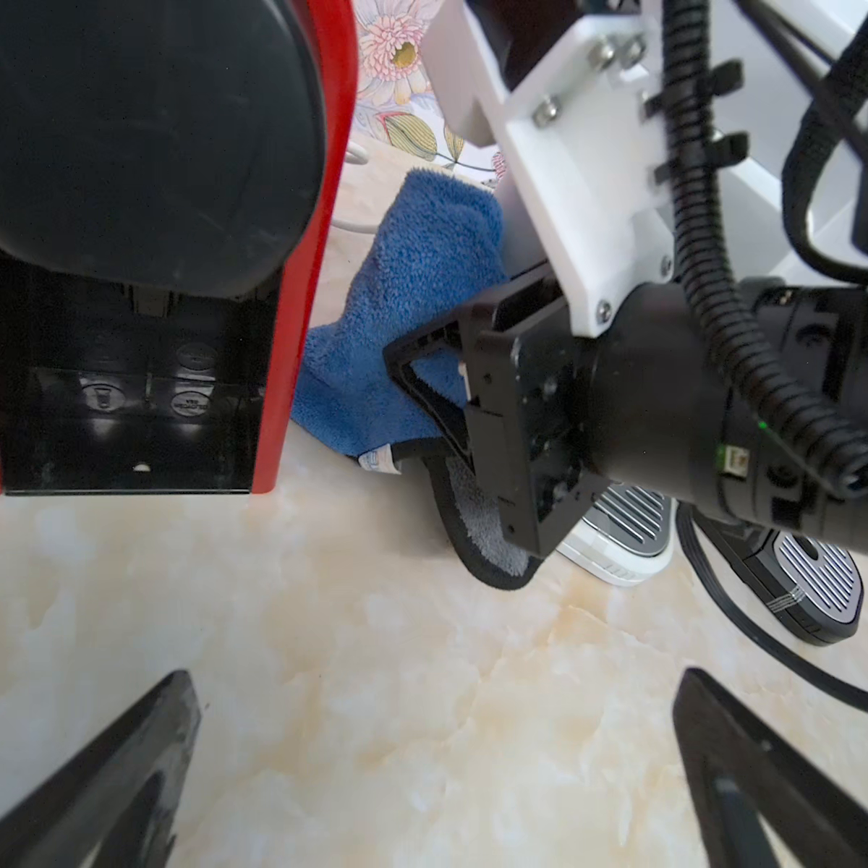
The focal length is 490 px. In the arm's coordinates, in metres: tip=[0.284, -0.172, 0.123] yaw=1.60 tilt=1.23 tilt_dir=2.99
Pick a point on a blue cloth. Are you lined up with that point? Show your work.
Blue cloth: pixel (433, 257)
Where the gripper would land if lowered straight down: (294, 776)
Gap right in the image ≈ -0.006 m (as if seen from straight overhead; perspective puts the point's pixel right of the landing spot)
Gap up in the image ≈ 0.132 m
Image right, in the arm's axes = (cos(yaw), sin(yaw)) = (cos(1.60), sin(1.60)) = (-0.029, 1.000)
Image up, in the arm's axes = (-sin(yaw), cos(yaw)) = (-1.000, -0.029)
Move = gap right × image right + gap up × image up = -0.006 × (-0.029, 1.000) + 0.132 × (-1.000, -0.029) = (-0.132, -0.010) m
New position = tip + move = (0.284, -0.172) + (-0.132, -0.010) = (0.152, -0.182) m
Length of the move = √((-0.132)² + (-0.010)²) = 0.132 m
Lined up (within 0.02 m)? 0.132 ≥ 0.02, so no
